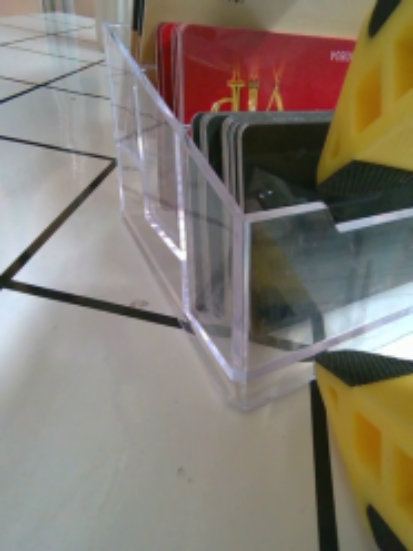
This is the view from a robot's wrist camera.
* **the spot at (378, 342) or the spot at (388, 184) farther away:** the spot at (378, 342)
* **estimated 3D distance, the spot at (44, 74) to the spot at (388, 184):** 30.6 cm
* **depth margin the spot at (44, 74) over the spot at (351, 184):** 19.7 cm
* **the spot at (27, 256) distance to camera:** 11.7 cm
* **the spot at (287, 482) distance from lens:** 7.4 cm
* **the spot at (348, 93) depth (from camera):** 7.1 cm
